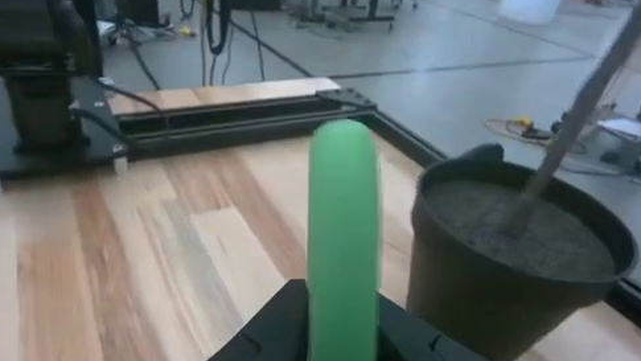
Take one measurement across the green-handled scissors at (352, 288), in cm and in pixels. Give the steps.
Physical size ≈ 1.2 cm
Endpoints: (306, 288), (378, 288)
Size in pixels = 378 − 306 = 72 px
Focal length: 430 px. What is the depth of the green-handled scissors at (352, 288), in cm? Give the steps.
Distance from the camera = focal length × physical size ÷ size in pixels = 430 × 1.2 ÷ 72 = 7.2 cm
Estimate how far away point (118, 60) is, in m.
3.14
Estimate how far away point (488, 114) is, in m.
3.11
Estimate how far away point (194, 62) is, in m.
3.23
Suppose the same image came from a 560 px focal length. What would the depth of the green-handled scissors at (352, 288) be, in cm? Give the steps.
Distance from the camera = focal length × physical size ÷ size in pixels = 560 × 1.2 ÷ 72 = 9.3 cm
